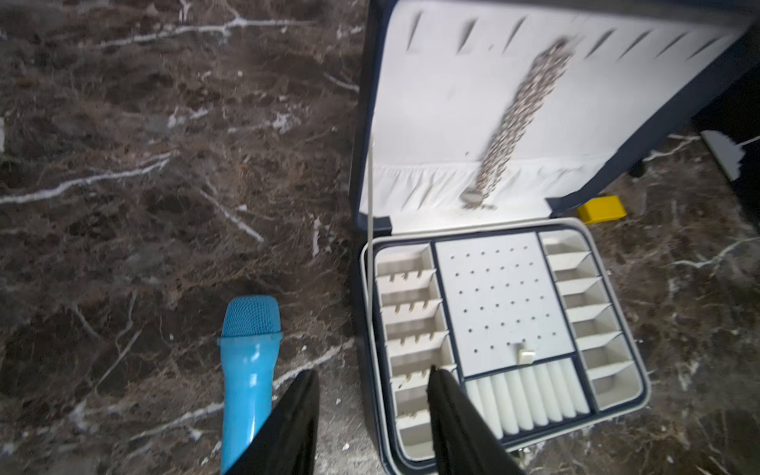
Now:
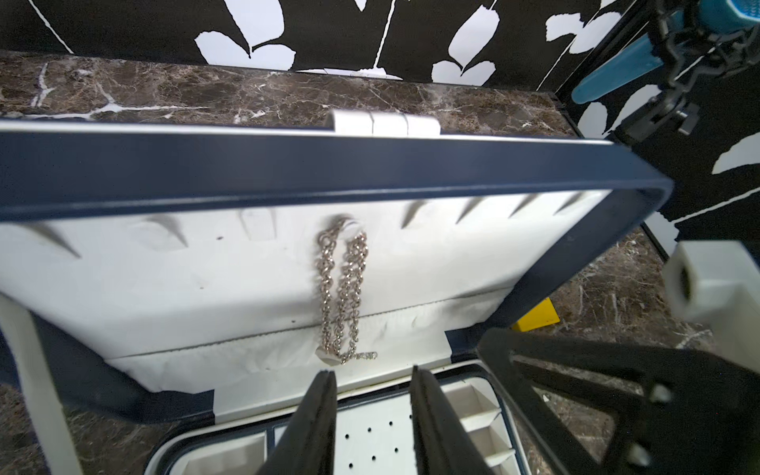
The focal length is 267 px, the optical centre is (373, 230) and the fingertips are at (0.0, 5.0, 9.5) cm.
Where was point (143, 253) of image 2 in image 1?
[445, 54]
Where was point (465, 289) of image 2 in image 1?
[582, 146]
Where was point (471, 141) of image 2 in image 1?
out of view
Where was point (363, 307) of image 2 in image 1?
[517, 145]
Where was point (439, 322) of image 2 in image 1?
[548, 180]
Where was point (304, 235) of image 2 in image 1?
[531, 55]
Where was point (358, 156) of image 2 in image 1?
out of view
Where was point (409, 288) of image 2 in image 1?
[552, 133]
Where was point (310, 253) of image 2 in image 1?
[521, 77]
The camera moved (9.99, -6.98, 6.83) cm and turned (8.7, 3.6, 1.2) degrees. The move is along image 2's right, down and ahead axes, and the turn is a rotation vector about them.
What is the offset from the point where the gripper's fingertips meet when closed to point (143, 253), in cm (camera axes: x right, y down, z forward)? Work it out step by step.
In image 1: (445, 54)
Lens distortion: small
Corrected for the turn = (445, 54) rotated by (-8.7, -3.6, -1.2) degrees = (419, 108)
Disparity in x = 419 - 143 = 276 px
Pixels from centre = 419 - 373 = 46 px
Depth = (focal length * move right - pixels from centre * move ahead) / disparity = (267 * 9.99 - 46 * 6.83) / 276 = (2667.33 - 314.18) / 276 = 2353.15 / 276 = 8.5 cm
Right of the camera = (x - centre x) * depth / focal length = (143 - 373) * 8.5 / 267 = -7.3 cm
Down from the camera = (y - centre y) * depth / focal length = (253 - 230) * 8.5 / 267 = 0.7 cm
Offset = (right, down, depth) - fingertips = (-7.3, 0.7, 8.5) - (0.0, 5.0, 9.5) = (-7.3, -4.3, -1.0) cm
Between the fingers? no
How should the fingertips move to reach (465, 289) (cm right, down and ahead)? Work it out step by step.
In image 1: (582, 146)
Lens distortion: small, but non-square pixels can throw off triangulation
Depth ≈ 16.9 cm
Right of the camera ≈ 5.8 cm
Down from the camera ≈ 3.5 cm
Offset = (right, down, depth) - fingertips = (5.8, 3.5, 16.9) - (0.0, 5.0, 9.5) = (5.8, -1.5, 7.4) cm
Between the fingers? no
